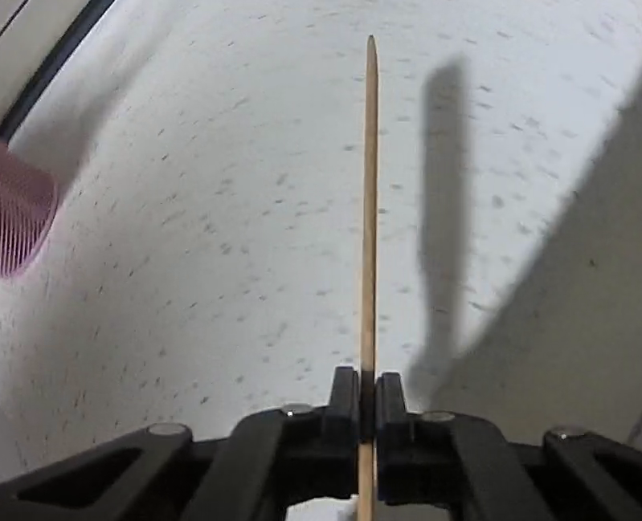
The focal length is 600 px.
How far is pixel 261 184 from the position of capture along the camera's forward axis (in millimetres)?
276

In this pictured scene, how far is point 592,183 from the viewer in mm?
200

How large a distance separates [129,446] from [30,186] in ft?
1.061

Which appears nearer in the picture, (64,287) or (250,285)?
(250,285)

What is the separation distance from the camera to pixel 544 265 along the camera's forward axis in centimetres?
19.9

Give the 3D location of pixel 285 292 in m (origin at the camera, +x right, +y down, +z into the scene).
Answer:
(-0.014, 0.013, 0.243)

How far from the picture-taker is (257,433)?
0.307 feet

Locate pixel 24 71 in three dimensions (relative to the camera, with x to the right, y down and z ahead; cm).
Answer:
(-26.5, -16.4, 46.7)

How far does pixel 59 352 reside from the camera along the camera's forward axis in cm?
31.4

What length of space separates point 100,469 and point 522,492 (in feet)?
0.195

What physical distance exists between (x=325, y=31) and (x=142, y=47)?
0.176 m

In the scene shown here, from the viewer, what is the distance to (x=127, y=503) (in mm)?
70

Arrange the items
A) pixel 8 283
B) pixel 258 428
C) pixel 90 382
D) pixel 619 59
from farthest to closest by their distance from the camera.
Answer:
1. pixel 8 283
2. pixel 90 382
3. pixel 619 59
4. pixel 258 428

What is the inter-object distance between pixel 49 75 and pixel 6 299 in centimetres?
22.0

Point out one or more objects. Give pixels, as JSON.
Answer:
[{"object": "wooden spatula", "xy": [370, 217]}]

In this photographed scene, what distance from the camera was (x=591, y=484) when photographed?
0.071 meters

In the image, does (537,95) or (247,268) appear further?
(247,268)

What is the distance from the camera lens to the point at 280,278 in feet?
0.810
